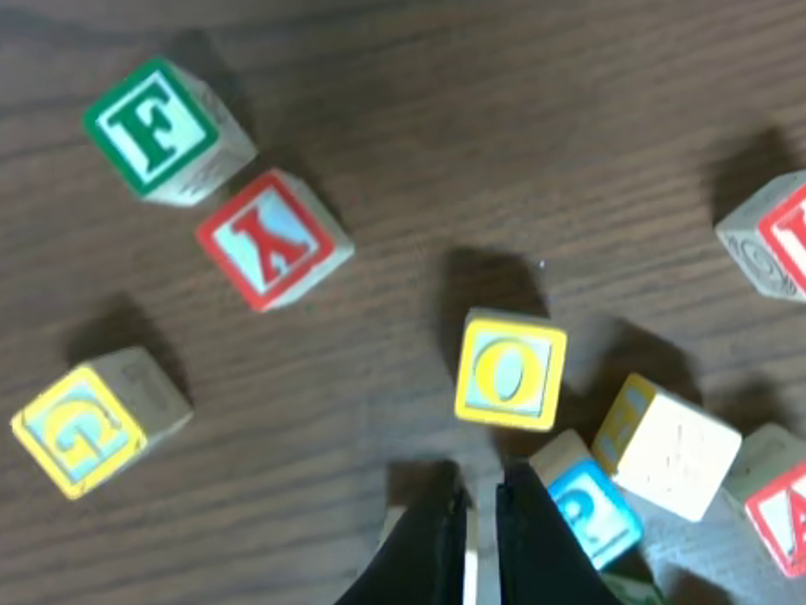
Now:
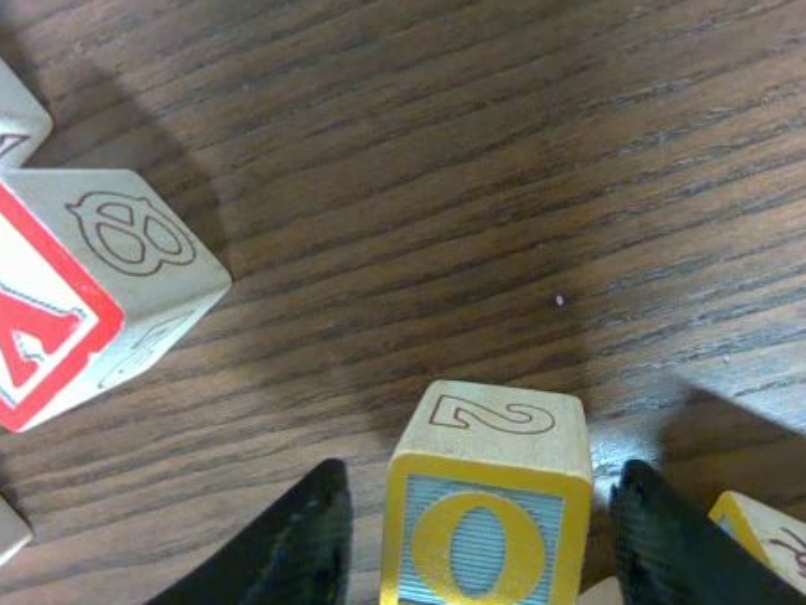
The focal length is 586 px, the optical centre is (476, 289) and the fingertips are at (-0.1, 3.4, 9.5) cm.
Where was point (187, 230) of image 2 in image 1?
[333, 217]
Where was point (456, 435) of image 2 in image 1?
[496, 315]
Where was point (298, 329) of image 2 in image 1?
[394, 278]
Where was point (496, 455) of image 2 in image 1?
[518, 323]
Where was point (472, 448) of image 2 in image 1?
[506, 321]
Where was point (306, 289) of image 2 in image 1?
[399, 255]
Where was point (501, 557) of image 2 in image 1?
[520, 377]
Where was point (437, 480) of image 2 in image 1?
[489, 334]
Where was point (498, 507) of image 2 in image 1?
[519, 349]
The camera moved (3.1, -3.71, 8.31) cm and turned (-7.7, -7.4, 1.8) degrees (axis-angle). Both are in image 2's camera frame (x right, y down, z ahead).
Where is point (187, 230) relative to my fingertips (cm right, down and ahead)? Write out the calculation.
In image 1: (333, 217)
Lens distortion: small
Corrected for the turn = (333, 217) rotated by (7.7, 7.4, -1.8) degrees = (405, 141)
Disparity in x = 405 - 187 = 218 px
Pixels from centre = 405 - 476 = -71 px
Depth = (focal length · move right - pixels from centre · move ahead) / disparity = (586 · 3.1 - (-71) · 8.31) / 218 = (1816.6 - (-590.01)) / 218 = 2406.61 / 218 = 11.0 cm
Right of the camera = (x - centre x) · depth / focal length = (187 - 476) · 11.0 / 586 = -5.4 cm
Down from the camera = (y - centre y) · depth / focal length = (230 - 289) · 11.0 / 586 = -1.1 cm
Offset = (right, down, depth) - fingertips = (-5.4, -1.1, 11.0) - (-0.1, 3.4, 9.5) = (-5.3, -4.5, 1.5) cm
Would the fingertips close on that exact spot? no
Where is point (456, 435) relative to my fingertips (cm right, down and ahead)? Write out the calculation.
In image 1: (496, 315)
Lens distortion: small
Corrected for the turn = (496, 315) rotated by (7.7, 7.4, -1.8) degrees = (572, 234)
Disparity in y = 234 - 435 = -201 px
Pixels from centre = 234 - 289 = -55 px
Depth = (focal length · move down - pixels from centre · move ahead) / disparity = (586 · (-3.71) - (-55) · 8.31) / (-201) = (-2174.06 - (-457.05)) / (-201) = -1717.01 / (-201) = 8.5 cm
Right of the camera = (x - centre x) · depth / focal length = (456 - 476) · 8.5 / 586 = -0.3 cm
Down from the camera = (y - centre y) · depth / focal length = (435 - 289) · 8.5 / 586 = 2.1 cm
Offset = (right, down, depth) - fingertips = (-0.3, 2.1, 8.5) - (-0.1, 3.4, 9.5) = (-0.2, -1.3, -1.0) cm
Would the fingertips close on that exact spot? maybe
